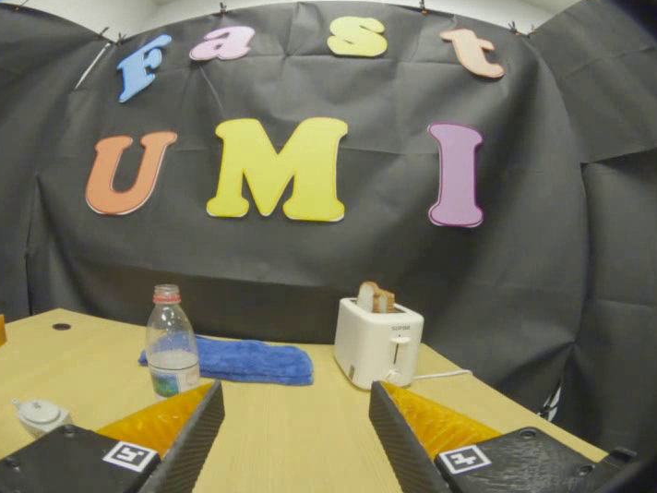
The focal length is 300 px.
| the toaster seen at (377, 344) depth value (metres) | 0.474 |
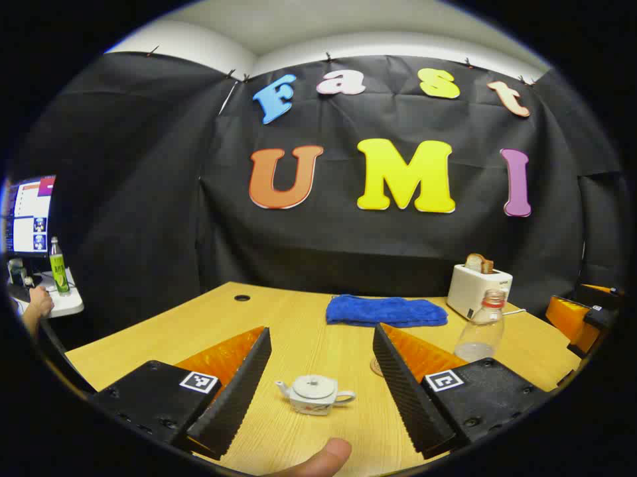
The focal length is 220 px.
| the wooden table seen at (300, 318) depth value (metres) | 0.515 |
